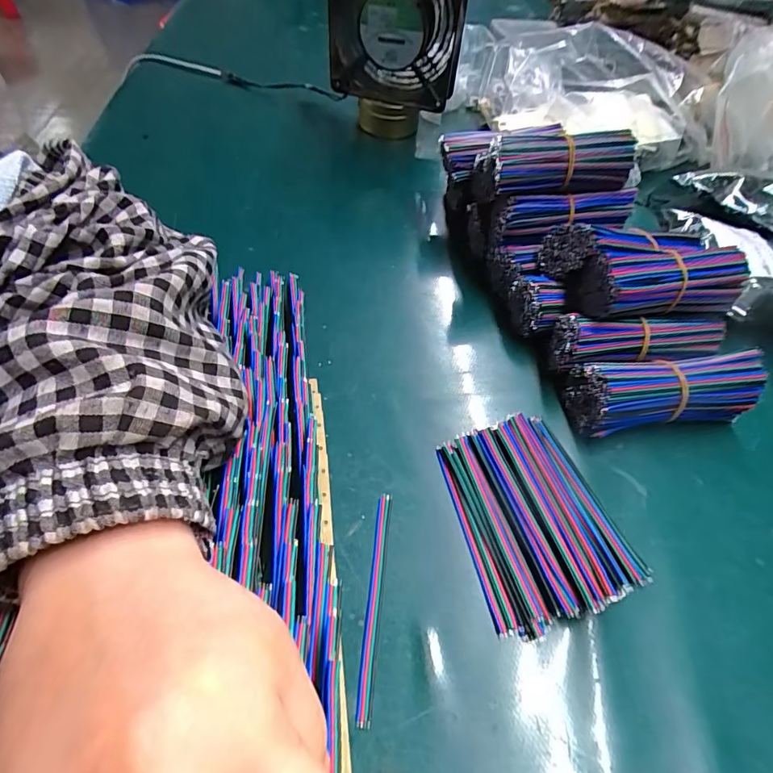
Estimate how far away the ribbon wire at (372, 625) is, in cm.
21.7
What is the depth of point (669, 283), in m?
0.270
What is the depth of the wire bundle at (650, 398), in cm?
27.7
